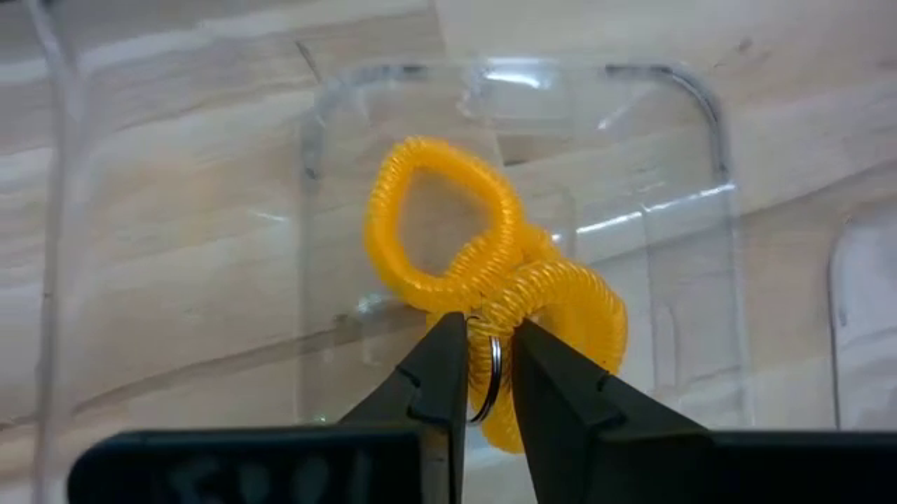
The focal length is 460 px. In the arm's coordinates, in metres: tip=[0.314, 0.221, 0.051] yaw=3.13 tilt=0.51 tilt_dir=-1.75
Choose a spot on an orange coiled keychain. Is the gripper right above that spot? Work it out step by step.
Orange coiled keychain: pixel (509, 280)
Where the gripper would land: (494, 335)
Gap right in the picture ≈ 0.003 m
Gap up in the picture ≈ 0.013 m
Picture right, in the arm's axes = (cos(yaw), sin(yaw)) = (cos(3.13), sin(3.13)) = (-1.000, 0.012)
Picture up, in the arm's axes = (-sin(yaw), cos(yaw)) = (-0.012, -1.000)
Move = gap right × picture right + gap up × picture up = 0.003 × (-1.000, 0.012) + 0.013 × (-0.012, -1.000) = (-0.003, -0.013) m
Goal = tip + move = (0.314, 0.221) + (-0.003, -0.013) = (0.311, 0.208) m
Length of the move = √((-0.003)² + (-0.013)²) = 0.013 m
Lined up (within 0.02 m)? 0.013 < 0.02, so yes
